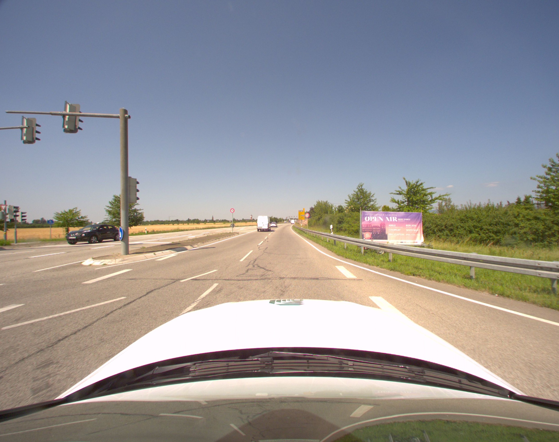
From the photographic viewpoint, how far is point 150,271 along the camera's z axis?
6653 millimetres

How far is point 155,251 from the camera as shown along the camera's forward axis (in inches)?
394

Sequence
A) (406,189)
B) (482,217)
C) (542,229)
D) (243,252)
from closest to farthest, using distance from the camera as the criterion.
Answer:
(243,252) → (542,229) → (482,217) → (406,189)

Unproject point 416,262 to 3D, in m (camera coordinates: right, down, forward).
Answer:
(4.73, 1.49, 7.43)

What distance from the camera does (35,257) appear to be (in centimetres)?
955

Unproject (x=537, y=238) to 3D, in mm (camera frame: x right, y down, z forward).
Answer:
(15550, 1128, 12785)

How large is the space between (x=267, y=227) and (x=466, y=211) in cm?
2465

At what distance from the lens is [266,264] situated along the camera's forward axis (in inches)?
299

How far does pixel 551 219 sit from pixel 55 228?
56133mm

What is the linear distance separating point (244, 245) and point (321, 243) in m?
5.19

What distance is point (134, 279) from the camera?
5.76 metres

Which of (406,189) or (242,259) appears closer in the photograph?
(242,259)

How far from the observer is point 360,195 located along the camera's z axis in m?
28.3

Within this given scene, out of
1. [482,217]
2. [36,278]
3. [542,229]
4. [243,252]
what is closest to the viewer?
[36,278]

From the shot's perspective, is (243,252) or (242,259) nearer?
(242,259)

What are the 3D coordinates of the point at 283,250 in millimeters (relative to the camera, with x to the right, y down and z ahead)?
(26, 1653, 11605)

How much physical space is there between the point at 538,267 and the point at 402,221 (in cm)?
735

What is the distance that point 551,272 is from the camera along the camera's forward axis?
390 cm

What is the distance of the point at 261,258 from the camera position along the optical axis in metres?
8.76

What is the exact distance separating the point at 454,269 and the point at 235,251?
8.93 metres

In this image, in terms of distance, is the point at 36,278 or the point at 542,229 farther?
the point at 542,229

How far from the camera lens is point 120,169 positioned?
9129 millimetres

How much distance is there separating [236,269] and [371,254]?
6.32 metres
